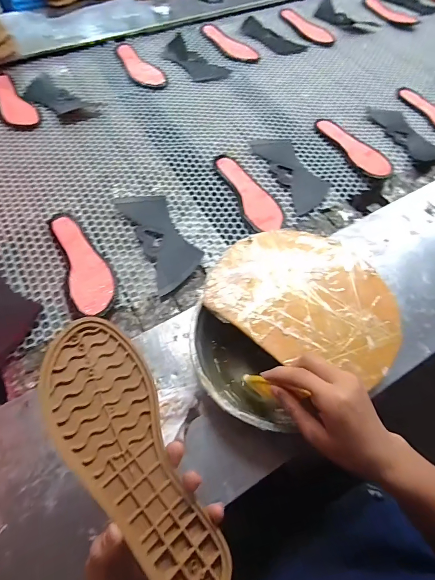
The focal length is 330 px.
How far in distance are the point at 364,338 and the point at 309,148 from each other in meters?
0.493

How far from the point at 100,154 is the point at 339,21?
2.976ft

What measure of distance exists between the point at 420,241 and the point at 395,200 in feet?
0.415

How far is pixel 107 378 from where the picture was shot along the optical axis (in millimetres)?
292

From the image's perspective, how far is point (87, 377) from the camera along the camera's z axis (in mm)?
287

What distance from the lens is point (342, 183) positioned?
0.659 m

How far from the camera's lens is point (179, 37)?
3.018 feet

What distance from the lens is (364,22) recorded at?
100.3 cm

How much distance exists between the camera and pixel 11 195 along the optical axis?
631mm

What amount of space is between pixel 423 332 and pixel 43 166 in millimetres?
746

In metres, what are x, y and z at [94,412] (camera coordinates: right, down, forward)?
(-0.102, 0.101, 0.279)

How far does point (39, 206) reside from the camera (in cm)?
61.9

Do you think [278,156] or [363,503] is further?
[278,156]

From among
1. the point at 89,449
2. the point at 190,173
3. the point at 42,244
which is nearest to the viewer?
the point at 89,449

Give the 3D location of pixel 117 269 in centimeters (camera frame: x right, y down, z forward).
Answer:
(-16.7, -3.5, 55.8)

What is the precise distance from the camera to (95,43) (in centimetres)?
89.5

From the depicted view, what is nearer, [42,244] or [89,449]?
[89,449]

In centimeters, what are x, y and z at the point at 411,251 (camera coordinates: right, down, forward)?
(32.2, -6.5, 54.0)

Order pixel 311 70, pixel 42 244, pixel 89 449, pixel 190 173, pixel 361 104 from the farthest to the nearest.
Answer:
pixel 311 70, pixel 361 104, pixel 190 173, pixel 42 244, pixel 89 449

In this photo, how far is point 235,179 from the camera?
643mm

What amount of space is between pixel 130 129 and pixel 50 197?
244 millimetres

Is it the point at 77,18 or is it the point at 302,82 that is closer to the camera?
the point at 302,82

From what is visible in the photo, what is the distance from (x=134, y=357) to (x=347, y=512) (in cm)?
35.6
